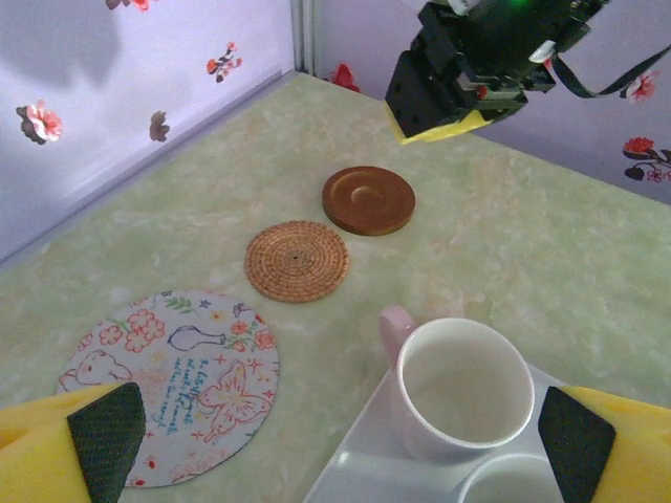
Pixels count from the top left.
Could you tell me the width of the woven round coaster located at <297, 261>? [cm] It measures about 10.7 centimeters.
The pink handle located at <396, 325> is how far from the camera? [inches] I'd say 11.2 inches.
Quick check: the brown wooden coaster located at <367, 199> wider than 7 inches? no
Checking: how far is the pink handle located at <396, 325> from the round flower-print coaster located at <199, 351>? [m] Roughly 0.185 meters.
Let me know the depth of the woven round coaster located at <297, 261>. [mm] 428 millimeters, roughly.
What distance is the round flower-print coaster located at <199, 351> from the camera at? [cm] The depth is 36.4 centimeters.
